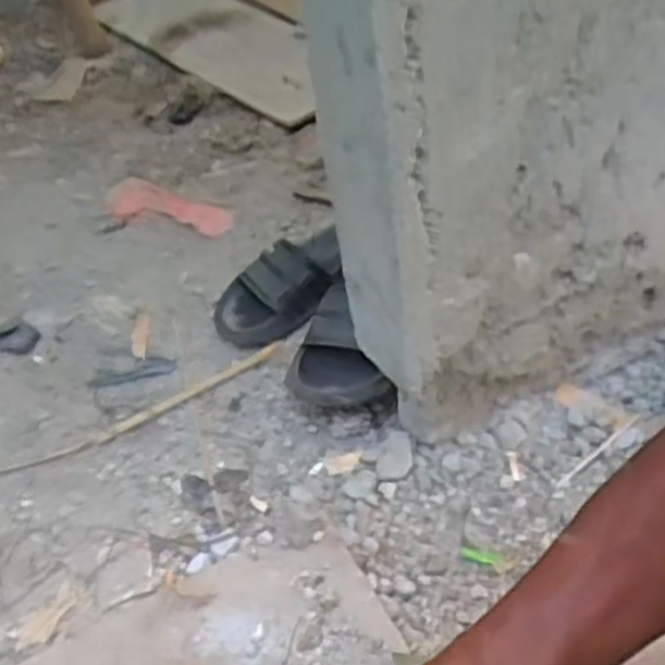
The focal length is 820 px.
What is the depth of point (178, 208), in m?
1.272
